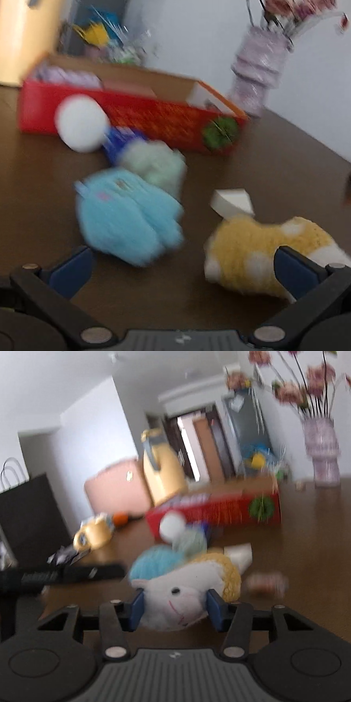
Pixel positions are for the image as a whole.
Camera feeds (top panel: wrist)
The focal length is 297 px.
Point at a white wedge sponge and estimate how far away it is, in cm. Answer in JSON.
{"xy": [231, 202], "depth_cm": 30.8}
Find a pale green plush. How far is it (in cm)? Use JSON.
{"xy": [155, 164], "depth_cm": 28.6}
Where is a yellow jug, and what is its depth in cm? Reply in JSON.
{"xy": [27, 22], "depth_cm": 43.2}
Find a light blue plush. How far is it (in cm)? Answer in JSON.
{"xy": [130, 216], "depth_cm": 21.6}
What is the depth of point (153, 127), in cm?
40.6
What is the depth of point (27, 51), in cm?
46.2
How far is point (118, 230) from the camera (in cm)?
20.3
